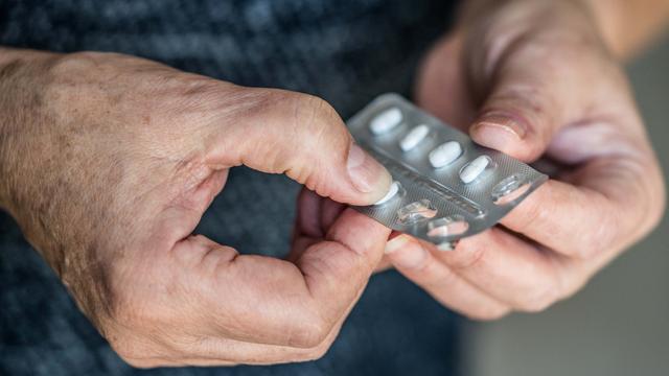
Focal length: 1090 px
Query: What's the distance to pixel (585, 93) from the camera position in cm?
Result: About 43.2 centimetres
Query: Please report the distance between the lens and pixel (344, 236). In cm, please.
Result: About 35.7 centimetres
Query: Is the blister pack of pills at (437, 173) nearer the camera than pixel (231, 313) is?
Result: No
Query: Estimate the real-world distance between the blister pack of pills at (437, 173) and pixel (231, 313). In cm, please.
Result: About 9.7 centimetres
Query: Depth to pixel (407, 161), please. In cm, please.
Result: About 39.6 centimetres
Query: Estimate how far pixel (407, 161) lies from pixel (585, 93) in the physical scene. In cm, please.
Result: About 8.7 centimetres
